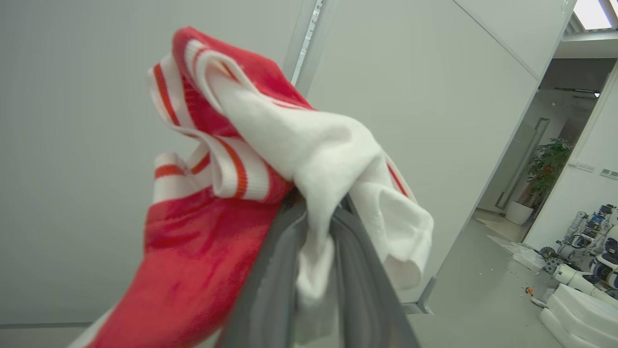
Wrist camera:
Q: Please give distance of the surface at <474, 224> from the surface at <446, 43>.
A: 371.3 centimeters
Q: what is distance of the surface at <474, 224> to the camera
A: 352.0 centimeters
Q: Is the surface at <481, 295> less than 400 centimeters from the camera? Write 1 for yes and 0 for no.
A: 1
